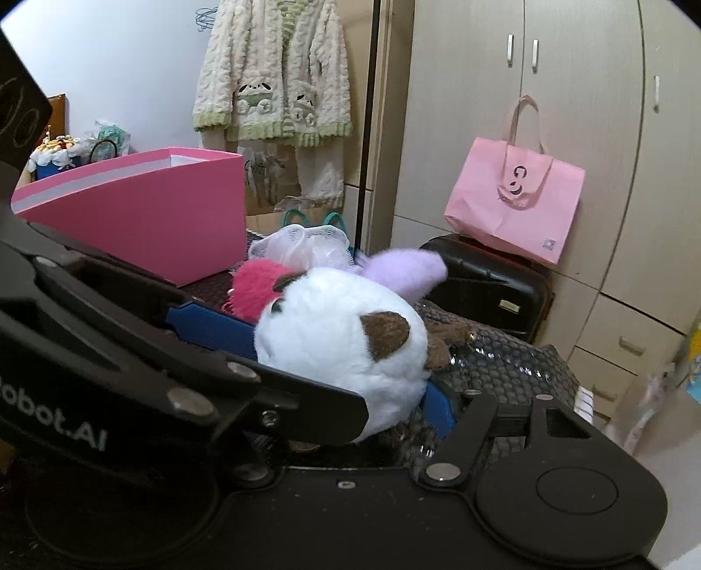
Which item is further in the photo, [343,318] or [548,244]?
[548,244]

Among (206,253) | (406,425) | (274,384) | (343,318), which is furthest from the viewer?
(206,253)

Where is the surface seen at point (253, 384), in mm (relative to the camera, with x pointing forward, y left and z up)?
(66, 20, -17)

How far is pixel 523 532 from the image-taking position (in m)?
0.036

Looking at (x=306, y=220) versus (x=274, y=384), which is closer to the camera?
(x=274, y=384)

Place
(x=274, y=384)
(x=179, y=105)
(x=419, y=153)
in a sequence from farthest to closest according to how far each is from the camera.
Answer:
(x=179, y=105), (x=419, y=153), (x=274, y=384)

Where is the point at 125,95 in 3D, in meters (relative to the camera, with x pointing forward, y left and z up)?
(0.972, 0.979, 0.926)

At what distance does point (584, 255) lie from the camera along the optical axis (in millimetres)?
704

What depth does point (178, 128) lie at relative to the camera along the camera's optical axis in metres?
1.238

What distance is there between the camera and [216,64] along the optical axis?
28.77 inches

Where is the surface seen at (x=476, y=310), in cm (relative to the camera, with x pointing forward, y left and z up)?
(74.2, -31.1, -1.4)

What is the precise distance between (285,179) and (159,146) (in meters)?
0.653

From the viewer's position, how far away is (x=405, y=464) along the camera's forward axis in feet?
0.491

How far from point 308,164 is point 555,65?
951 millimetres

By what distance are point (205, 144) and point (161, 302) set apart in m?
1.007

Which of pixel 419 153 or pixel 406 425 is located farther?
pixel 419 153

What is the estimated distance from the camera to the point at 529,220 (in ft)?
2.167

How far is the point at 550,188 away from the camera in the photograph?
2.053ft

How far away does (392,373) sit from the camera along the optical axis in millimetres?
110

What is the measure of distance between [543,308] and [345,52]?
1.051 meters

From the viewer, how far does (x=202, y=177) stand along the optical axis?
24.4 cm

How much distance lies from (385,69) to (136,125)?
3.610 ft

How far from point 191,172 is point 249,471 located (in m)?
0.251
